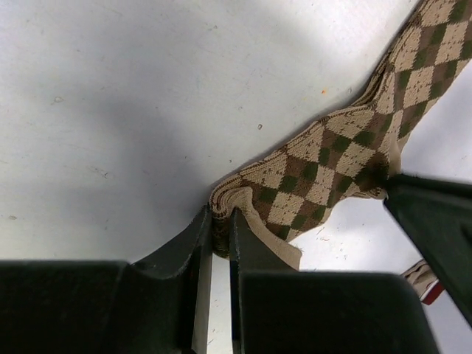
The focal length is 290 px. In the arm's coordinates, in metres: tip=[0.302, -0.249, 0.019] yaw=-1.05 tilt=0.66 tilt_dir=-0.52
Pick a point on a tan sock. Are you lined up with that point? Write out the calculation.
Tan sock: at (343, 158)
Going straight down, the gripper lands at: (213, 203)
Gap right in the image ≈ 0.087 m
Gap up in the image ≈ 0.008 m
Image right, in the arm's axes = (cos(yaw), sin(yaw)) = (cos(-1.05), sin(-1.05)) = (0.498, -0.867)
Image up, in the arm's axes = (-sin(yaw), cos(yaw)) = (0.867, 0.498)
Move = gap right × image right + gap up × image up = 0.087 × (0.498, -0.867) + 0.008 × (0.867, 0.498) = (0.050, -0.071) m
Goal = tip + move = (0.302, -0.249) + (0.050, -0.071) = (0.352, -0.320) m
Distance to move = √(0.050² + (-0.071)²) = 0.087 m
Lined up (within 0.02 m)? 0.087 ≥ 0.02, so no
